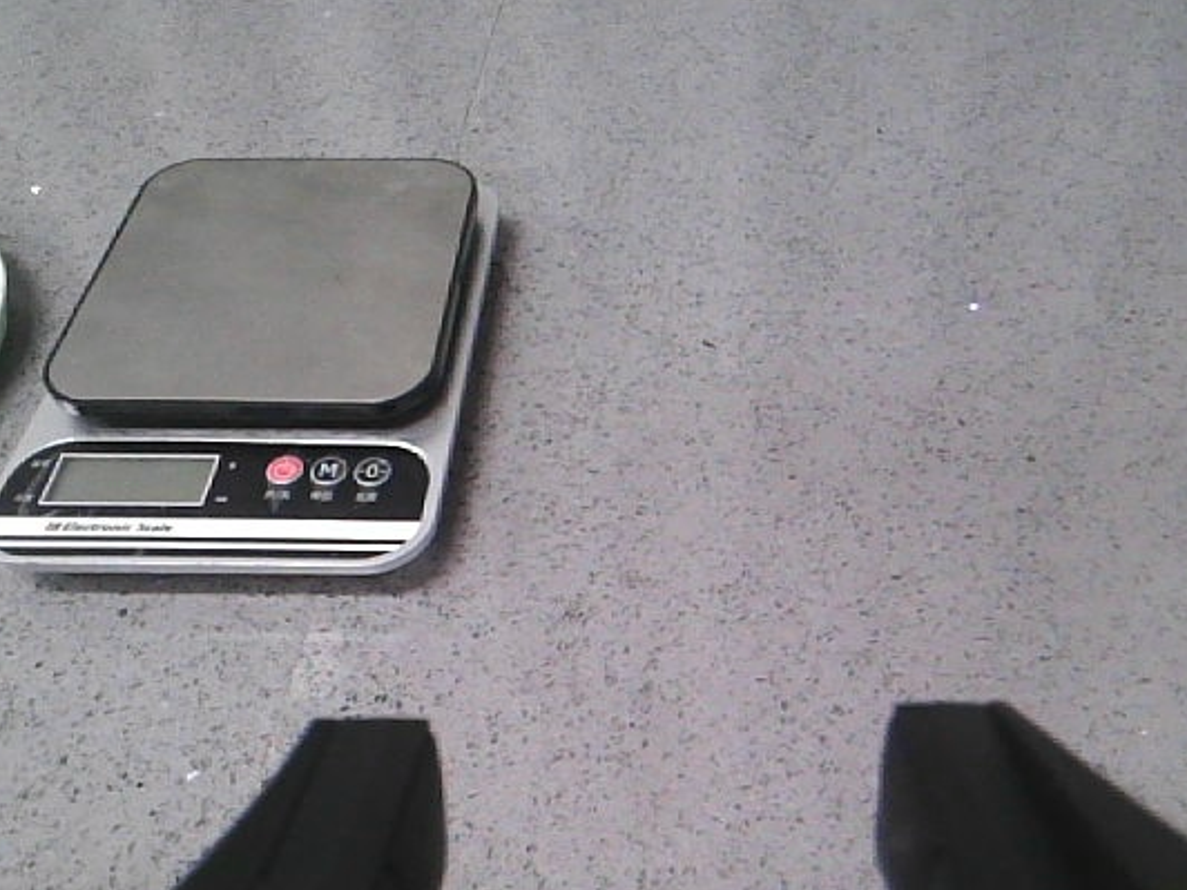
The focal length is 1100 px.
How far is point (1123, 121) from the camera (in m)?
0.52
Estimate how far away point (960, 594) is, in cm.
35.2
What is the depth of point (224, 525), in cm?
35.1
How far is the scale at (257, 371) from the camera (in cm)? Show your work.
Real span ≈ 14.3 cm
Opposite edges: (45, 366), (467, 366)
Span in the image = 467 − 45 = 422 px
Distance from the camera = focal length × real span ÷ span in the image = 1100 × 14.3 ÷ 422 = 37.3 cm
